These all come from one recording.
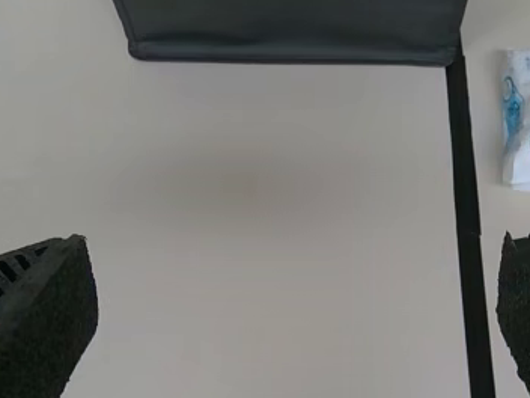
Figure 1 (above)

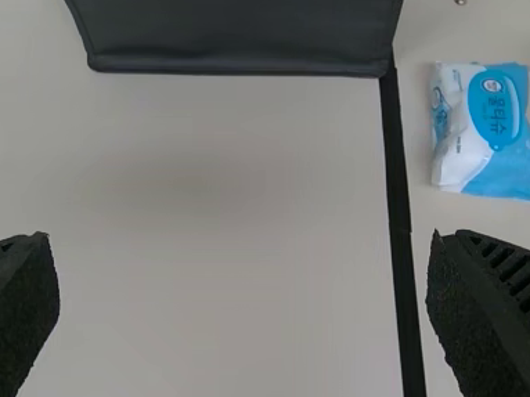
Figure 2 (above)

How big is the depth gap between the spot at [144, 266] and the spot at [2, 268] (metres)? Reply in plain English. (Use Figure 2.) by 0.361 m
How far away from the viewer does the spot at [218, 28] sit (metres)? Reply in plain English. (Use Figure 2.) Depth: 0.505 m.
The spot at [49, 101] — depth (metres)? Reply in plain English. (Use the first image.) Roughly 0.553 m.
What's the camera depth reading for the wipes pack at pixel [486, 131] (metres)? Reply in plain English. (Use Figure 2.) Maybe 0.449 m.
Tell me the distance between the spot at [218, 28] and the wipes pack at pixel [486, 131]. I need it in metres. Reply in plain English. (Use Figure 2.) Estimated: 0.254 m.
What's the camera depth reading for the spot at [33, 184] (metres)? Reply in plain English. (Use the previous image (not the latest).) 0.516 m.
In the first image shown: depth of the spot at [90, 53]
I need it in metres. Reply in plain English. Somewhere near 0.574 m.
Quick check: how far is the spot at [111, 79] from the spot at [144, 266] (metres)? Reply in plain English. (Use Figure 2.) approx 0.203 m
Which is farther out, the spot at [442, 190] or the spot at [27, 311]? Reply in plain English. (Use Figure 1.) I think the spot at [442, 190].
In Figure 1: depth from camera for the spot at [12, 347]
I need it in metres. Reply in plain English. The depth is 0.088 m.
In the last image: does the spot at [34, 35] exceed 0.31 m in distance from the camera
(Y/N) Y.
